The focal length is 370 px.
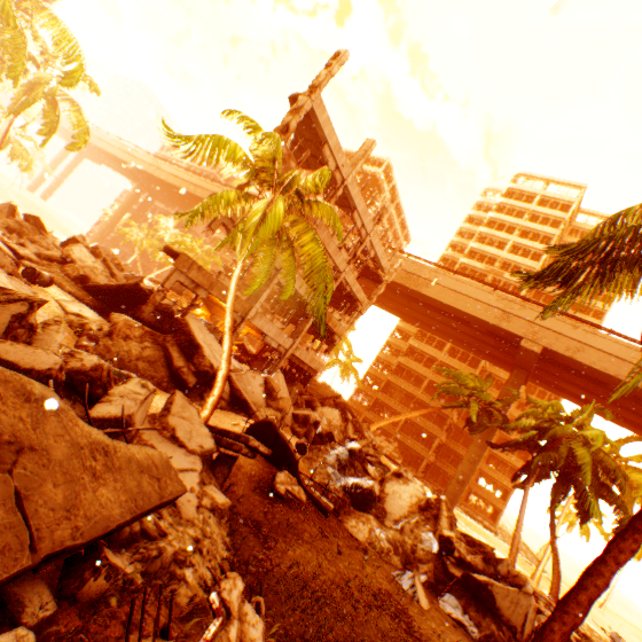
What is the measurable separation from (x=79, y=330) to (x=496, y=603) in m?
14.8

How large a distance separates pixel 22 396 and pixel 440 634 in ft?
33.3

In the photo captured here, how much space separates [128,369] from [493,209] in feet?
191

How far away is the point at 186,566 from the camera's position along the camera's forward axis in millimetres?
5382

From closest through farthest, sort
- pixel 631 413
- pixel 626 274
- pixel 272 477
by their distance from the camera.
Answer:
pixel 626 274 → pixel 272 477 → pixel 631 413

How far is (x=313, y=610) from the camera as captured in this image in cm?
681

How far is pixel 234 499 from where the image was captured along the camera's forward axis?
903cm

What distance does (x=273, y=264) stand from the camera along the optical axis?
10.5m

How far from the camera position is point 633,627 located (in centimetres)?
5103

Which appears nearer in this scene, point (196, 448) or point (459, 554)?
point (196, 448)

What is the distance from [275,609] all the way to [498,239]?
5784 cm

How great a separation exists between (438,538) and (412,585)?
254 centimetres

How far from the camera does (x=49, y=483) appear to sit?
3.26m

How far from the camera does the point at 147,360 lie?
12.9 meters

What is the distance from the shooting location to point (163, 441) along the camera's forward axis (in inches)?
293

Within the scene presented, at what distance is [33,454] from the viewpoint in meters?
3.32

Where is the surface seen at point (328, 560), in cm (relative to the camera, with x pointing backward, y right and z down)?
(-895, 19, 571)

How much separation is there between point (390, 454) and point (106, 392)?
42.7m

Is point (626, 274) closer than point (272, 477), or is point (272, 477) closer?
point (626, 274)

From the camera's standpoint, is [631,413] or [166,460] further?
[631,413]

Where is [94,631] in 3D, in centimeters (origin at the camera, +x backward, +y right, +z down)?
(-334, -199, 271)

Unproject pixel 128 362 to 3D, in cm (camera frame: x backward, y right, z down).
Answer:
(-1232, -635, 135)

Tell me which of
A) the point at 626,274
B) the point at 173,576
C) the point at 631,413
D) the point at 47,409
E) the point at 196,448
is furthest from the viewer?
the point at 631,413
